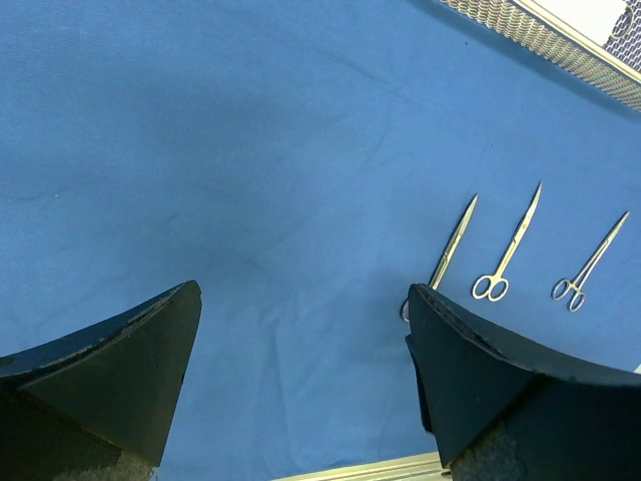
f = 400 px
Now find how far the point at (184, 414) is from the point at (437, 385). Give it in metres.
I get 0.270 metres.
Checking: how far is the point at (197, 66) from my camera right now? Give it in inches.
The depth is 9.1 inches.
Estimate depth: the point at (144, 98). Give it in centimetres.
About 22.6 centimetres.
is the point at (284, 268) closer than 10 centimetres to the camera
Nope
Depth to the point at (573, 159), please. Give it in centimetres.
40.0 centimetres.
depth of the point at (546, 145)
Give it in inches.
About 14.8 inches from the camera.
